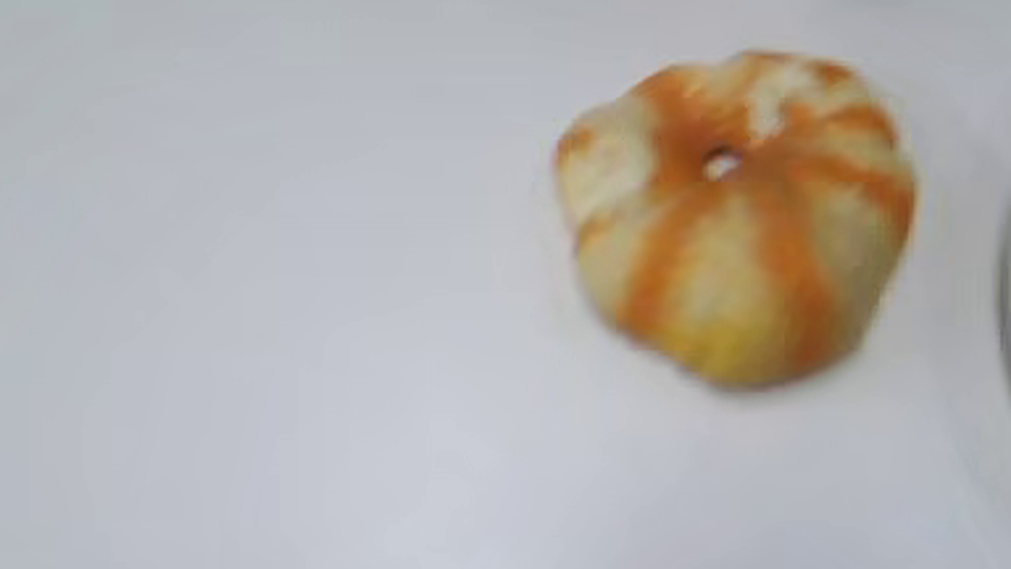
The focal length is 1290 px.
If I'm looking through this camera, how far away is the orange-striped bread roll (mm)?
350

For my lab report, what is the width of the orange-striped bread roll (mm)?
95

